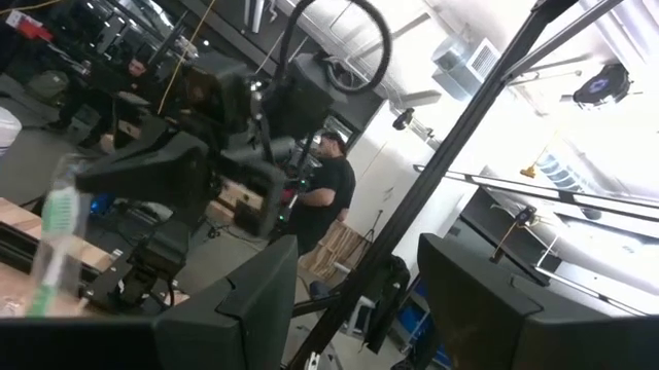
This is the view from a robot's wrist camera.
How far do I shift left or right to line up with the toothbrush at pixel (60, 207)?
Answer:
179 mm left
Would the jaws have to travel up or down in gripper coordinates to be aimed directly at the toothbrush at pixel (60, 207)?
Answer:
down
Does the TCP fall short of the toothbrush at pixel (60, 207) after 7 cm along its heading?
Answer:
yep
